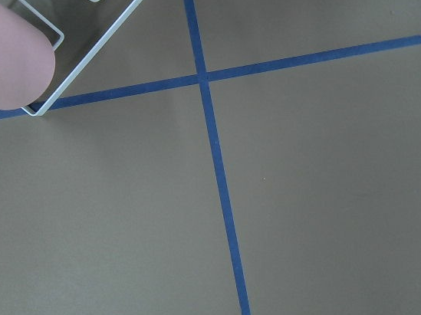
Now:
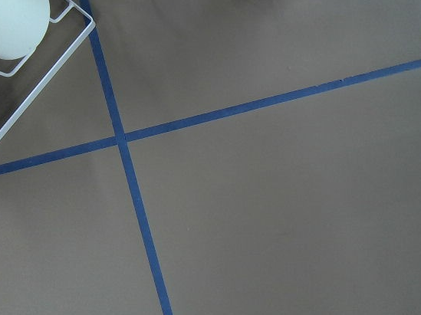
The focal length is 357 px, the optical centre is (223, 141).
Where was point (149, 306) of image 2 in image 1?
[218, 252]
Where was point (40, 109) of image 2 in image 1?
[123, 39]
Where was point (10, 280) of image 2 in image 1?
[86, 210]
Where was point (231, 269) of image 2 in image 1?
[305, 225]
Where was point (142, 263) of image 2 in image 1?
[214, 208]
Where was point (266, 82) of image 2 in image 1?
[365, 27]
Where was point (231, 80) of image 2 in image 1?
[326, 22]
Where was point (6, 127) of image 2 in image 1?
[90, 55]
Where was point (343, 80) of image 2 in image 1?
out of view
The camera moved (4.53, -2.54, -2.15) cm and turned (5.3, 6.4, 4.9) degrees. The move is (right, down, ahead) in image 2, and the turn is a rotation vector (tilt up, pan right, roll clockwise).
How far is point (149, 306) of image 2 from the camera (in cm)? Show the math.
In image 1: (218, 252)
Lens distortion: small
Without the rotation = (218, 252) rotated by (-5.3, -6.4, -4.9) degrees = (188, 292)
Parallax in x = 188 − 149 = 39 px
Pixels from centre = 188 − 223 = -35 px
Depth = (focal length × move right − pixels from centre × move ahead) / parallax = (357 × 4.53 − (-35) × (-2.15)) / 39 = (1617.21 − 75.25) / 39 = 1541.96 / 39 = 39.5 cm
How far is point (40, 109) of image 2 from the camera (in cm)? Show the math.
In image 1: (123, 39)
Lens distortion: small
Without the rotation = (123, 39) rotated by (-5.3, -6.4, -4.9) degrees = (74, 81)
Parallax in x = 74 − 40 = 34 px
Pixels from centre = 74 − 223 = -149 px
Depth = (focal length × move right − pixels from centre × move ahead) / parallax = (357 × 4.53 − (-149) × (-2.15)) / 34 = (1617.21 − 320.35) / 34 = 1296.86 / 34 = 38.1 cm
